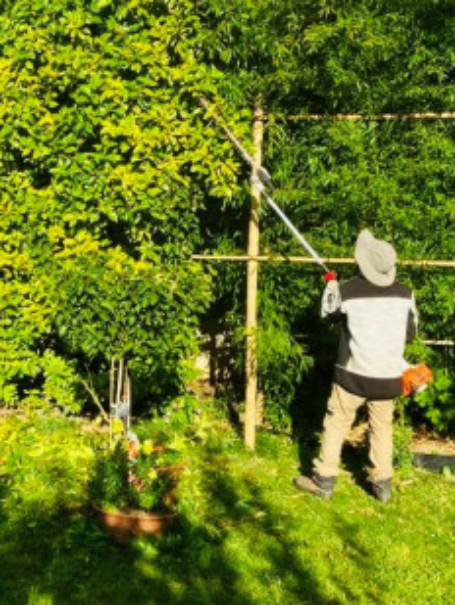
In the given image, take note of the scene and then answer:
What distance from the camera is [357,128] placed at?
230 inches

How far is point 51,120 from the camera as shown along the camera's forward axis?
5801 mm

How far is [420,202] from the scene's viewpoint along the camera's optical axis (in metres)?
5.76

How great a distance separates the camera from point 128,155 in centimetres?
607

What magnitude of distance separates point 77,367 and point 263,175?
89.0 inches

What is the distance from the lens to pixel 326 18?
5720 millimetres

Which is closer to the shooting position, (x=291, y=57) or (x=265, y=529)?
(x=265, y=529)

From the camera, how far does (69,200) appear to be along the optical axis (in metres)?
6.01

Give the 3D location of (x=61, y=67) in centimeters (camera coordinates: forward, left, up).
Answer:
(582, 128, 181)

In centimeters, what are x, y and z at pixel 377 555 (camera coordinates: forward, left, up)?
(463, -88, -150)

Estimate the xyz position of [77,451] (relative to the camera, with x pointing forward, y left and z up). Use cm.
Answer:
(559, 111, -111)

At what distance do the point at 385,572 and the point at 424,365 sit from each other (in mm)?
1872

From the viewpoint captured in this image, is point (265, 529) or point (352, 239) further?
point (352, 239)

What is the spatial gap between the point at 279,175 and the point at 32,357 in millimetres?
2475

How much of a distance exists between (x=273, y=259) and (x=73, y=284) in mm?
1607

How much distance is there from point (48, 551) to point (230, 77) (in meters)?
3.70

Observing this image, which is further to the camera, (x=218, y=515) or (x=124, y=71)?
(x=124, y=71)

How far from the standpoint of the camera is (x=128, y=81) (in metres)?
5.90

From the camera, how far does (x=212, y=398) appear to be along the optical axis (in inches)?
279

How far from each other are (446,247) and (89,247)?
8.78 feet

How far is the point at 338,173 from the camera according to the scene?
5.86 meters
